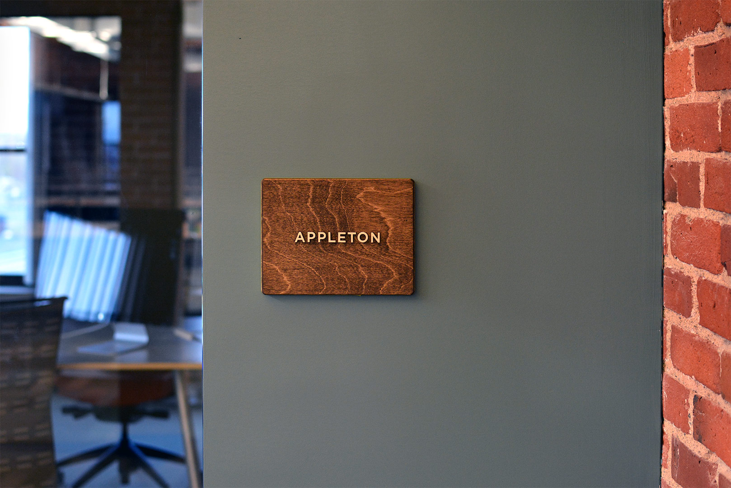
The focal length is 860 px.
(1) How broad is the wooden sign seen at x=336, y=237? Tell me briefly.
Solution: I'd put it at 0.21 m.
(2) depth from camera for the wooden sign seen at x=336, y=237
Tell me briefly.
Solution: Estimated at 1.21 m.
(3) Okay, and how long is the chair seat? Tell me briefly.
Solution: Around 0.41 m, longest side.
